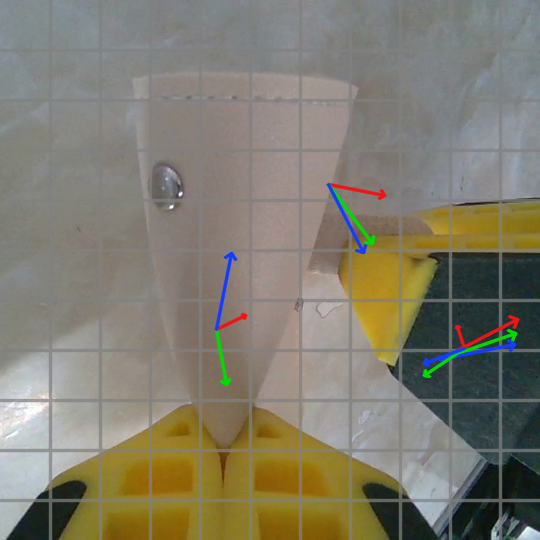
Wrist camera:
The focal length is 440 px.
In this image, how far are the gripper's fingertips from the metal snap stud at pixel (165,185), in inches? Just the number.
2.1

